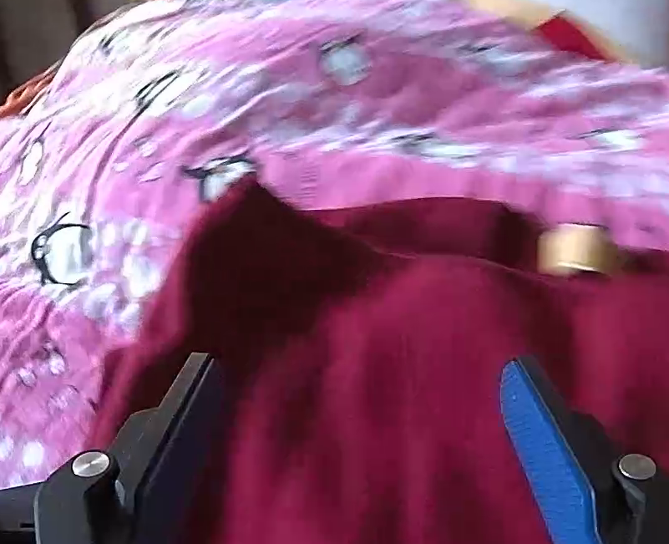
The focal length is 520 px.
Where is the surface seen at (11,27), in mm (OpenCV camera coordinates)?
(-1408, -1003, 1701)

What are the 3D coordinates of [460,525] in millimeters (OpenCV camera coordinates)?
(40, 83, 150)

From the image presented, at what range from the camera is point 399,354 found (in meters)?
0.175

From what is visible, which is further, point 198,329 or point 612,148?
point 612,148

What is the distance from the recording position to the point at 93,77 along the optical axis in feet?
1.485

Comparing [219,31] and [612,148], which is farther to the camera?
[219,31]

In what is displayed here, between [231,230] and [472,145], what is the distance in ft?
0.538

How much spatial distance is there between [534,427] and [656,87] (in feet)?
1.316

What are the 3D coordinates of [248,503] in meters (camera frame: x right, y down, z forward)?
(-0.031, 0.082, 0.167)

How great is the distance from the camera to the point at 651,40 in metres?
0.515

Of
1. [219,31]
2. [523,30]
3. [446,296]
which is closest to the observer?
[446,296]

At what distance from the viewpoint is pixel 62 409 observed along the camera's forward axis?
0.755 ft

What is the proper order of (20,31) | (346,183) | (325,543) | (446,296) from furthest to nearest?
(20,31) > (346,183) > (446,296) > (325,543)

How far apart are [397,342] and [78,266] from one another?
0.646ft

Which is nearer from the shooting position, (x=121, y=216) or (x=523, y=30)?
(x=121, y=216)

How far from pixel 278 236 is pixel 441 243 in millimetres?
71

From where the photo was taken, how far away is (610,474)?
0.218ft

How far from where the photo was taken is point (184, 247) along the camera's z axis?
0.187m

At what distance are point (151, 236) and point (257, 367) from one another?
112 mm

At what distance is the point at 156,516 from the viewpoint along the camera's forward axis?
70 mm

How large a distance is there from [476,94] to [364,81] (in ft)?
0.264

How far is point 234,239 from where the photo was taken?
0.189 m

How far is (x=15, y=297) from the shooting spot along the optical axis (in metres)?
0.266
